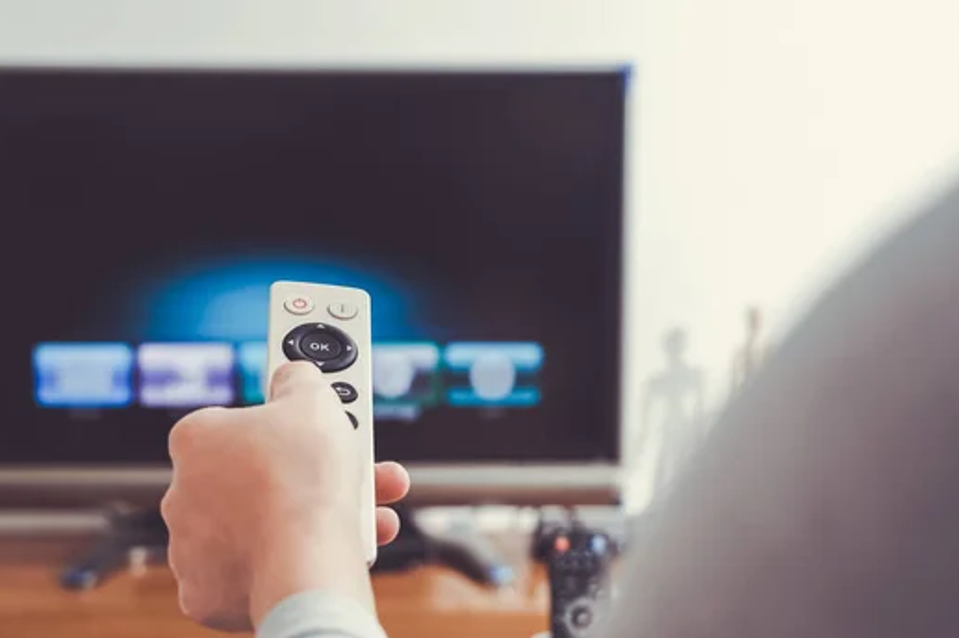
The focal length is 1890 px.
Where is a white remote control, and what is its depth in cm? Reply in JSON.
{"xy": [336, 355], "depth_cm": 69.3}
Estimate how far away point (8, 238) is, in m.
0.975
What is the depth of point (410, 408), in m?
0.994
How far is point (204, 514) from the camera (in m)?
0.564
